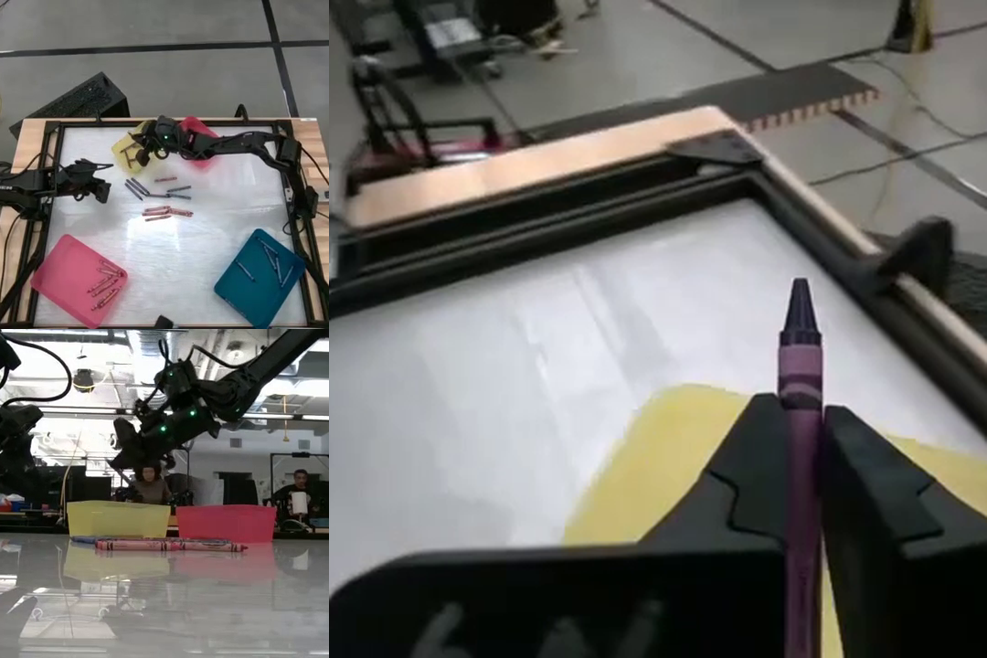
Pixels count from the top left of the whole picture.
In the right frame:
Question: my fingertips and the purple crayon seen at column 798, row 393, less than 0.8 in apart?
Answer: Yes

